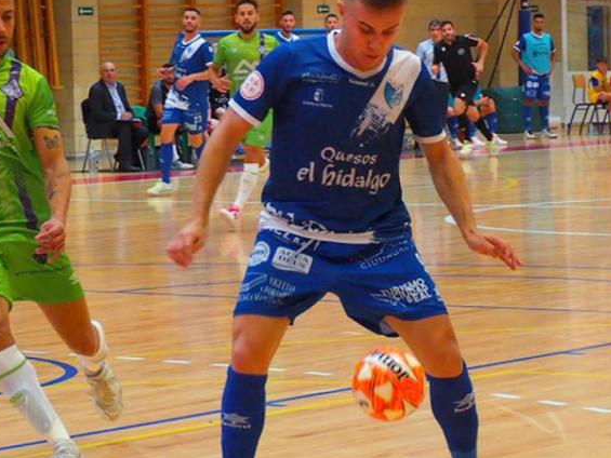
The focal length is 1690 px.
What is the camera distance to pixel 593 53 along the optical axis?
35897mm

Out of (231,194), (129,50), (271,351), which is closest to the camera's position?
(271,351)

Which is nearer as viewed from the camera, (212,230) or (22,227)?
(22,227)

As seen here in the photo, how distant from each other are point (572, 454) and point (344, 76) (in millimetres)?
1860

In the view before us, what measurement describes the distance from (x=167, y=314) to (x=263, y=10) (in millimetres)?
24163

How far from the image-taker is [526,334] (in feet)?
30.3

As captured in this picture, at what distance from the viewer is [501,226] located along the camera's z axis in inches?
610

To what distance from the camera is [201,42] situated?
64.3ft

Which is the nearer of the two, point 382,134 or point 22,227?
point 382,134

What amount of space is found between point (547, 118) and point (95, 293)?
2315cm

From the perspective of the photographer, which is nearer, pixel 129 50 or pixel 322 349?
pixel 322 349

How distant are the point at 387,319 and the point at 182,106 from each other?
15214 mm

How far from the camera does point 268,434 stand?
22.0 feet

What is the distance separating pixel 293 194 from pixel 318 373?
3038 millimetres

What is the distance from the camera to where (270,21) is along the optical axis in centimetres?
3421

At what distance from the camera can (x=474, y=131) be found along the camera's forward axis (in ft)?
102

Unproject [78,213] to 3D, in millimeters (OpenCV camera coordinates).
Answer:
(-2488, -173, 18455)

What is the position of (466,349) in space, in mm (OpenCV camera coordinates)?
(828, 621, 8764)

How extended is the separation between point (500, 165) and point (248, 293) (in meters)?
19.8

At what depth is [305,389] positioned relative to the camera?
773cm

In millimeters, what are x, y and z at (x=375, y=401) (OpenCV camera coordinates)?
(226, 554, 5452)

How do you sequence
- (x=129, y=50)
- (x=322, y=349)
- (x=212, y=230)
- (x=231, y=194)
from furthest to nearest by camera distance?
(x=129, y=50) → (x=231, y=194) → (x=212, y=230) → (x=322, y=349)

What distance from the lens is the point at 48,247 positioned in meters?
6.11
